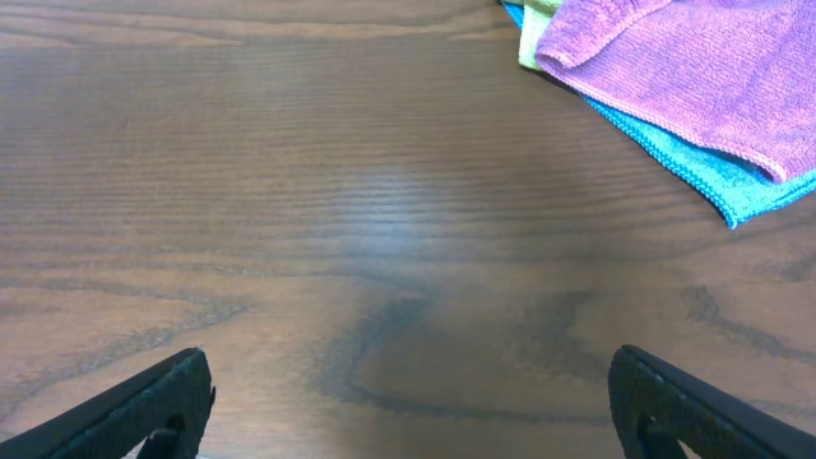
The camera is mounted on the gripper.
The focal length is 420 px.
How far should I advance the hand so its fingertips are level with the purple cloth at (689, 70) (millimeters)? Number only. Write 'N/A' for anything that's not in the picture. -> 160
